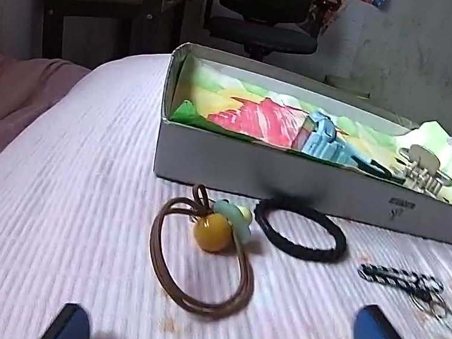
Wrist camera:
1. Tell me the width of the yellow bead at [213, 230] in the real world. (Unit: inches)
0.7 in
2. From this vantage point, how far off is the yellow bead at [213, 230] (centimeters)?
16.6 cm
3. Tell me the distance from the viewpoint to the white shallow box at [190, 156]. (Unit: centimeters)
20.4 cm
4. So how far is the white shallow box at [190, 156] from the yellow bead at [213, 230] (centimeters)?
5.6 cm
